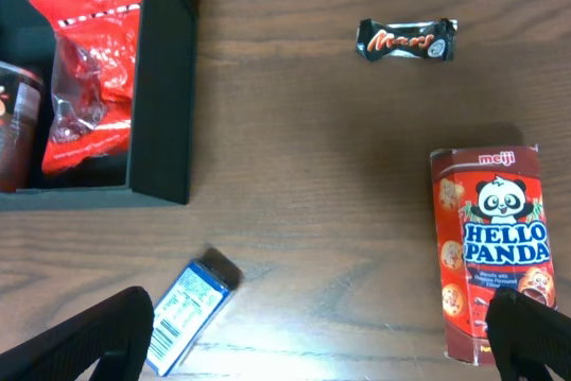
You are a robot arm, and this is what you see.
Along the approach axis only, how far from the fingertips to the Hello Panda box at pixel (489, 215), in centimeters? 13.0 cm along the approach axis.
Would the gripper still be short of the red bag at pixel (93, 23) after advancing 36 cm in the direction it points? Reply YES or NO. NO
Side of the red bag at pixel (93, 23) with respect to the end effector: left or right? Going by the photo, left.
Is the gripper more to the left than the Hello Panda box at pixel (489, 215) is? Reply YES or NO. YES
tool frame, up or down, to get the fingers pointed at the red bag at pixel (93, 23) In the tool frame, the vertical direction toward the red bag at pixel (93, 23) is up.
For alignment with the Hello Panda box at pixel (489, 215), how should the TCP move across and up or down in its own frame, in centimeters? It's 11.4 cm to the right and 4.1 cm down in the gripper's frame.
